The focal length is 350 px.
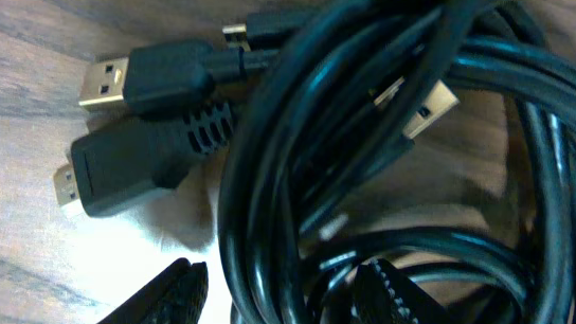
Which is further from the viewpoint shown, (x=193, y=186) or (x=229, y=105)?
(x=193, y=186)

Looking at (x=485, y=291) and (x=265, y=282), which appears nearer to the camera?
(x=265, y=282)

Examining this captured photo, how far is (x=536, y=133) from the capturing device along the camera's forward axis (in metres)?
0.08

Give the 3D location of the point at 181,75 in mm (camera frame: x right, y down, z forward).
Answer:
(-23, -19, 75)

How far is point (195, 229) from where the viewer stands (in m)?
0.10

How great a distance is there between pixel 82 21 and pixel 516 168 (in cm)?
12.8

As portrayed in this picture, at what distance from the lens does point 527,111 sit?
3.29 inches

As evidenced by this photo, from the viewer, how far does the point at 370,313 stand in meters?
0.10

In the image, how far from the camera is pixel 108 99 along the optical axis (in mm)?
77

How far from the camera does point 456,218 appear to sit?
110 mm

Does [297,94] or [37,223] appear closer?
[297,94]

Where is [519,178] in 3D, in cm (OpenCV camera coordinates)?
(7.2, 0.5, 10.7)

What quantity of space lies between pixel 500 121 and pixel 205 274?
98 mm

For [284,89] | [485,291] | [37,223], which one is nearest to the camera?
[284,89]

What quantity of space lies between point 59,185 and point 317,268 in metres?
0.07

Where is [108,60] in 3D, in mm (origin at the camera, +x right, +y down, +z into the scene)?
(-45, -26, 85)

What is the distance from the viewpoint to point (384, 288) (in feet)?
0.27

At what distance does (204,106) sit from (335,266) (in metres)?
0.06

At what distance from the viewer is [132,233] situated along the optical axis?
10.2 cm

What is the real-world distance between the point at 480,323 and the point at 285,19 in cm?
11.5

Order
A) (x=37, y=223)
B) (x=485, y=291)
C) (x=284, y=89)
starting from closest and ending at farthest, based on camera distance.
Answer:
(x=284, y=89) → (x=37, y=223) → (x=485, y=291)

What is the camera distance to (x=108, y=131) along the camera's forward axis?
8.1cm
